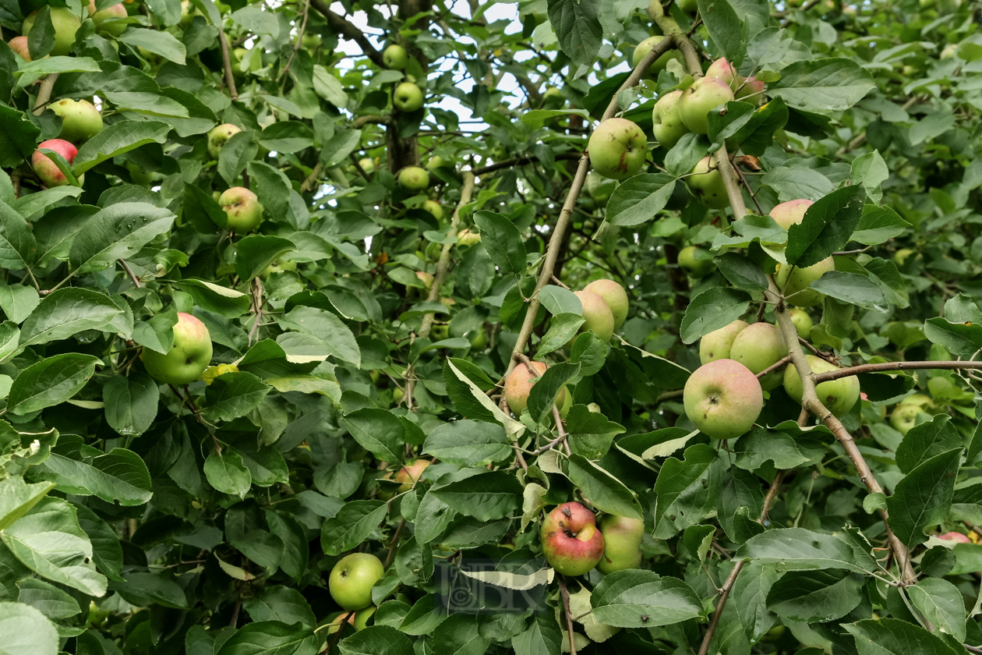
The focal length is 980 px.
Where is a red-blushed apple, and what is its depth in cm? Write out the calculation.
Pixel: (722, 398)
Opposite edges: (684, 388), (762, 408)
Size in the image = sqrt((762 - 684)**2 + (408 - 388)**2) = 81 px
Physical size ~ 6.8 cm
Distance from the camera = focal length * physical size / size in the image = 980 * 6.8 / 81 = 82.3 cm
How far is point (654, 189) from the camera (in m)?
0.980
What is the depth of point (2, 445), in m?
0.713
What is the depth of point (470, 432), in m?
0.810
